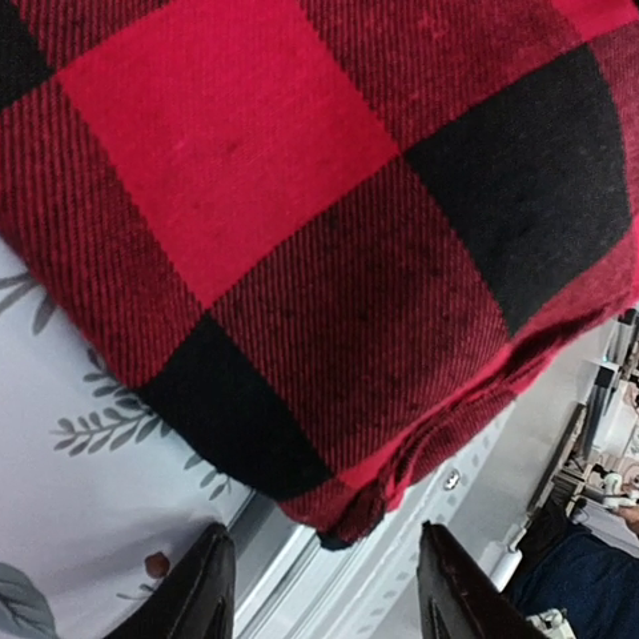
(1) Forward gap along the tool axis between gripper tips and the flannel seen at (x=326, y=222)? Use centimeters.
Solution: 0.5
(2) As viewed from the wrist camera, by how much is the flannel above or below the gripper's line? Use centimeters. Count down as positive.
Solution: -7.0
